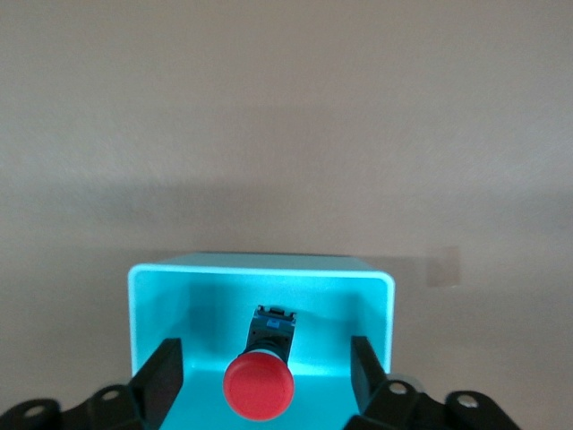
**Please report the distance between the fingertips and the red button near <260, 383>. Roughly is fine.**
~34 millimeters

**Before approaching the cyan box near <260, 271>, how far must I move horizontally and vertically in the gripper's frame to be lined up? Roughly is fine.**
left 7 millimeters / up 28 millimeters

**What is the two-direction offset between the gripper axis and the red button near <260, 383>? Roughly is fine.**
left 5 millimeters / down 28 millimeters

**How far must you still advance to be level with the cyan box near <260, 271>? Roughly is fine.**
~41 millimeters

